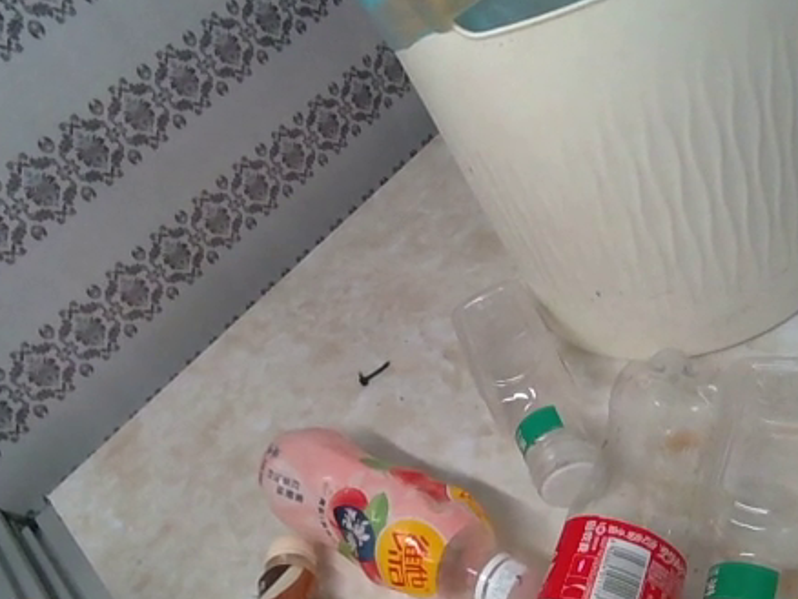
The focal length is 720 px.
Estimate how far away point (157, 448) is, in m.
0.655
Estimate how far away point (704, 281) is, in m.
0.411
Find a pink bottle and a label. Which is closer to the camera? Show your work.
Pink bottle: pixel (410, 528), depth ≈ 38.3 cm
Label: pixel (613, 568), depth ≈ 32.1 cm
Depths: 32.1 < 38.3
Answer: label
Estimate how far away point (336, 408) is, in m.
0.583
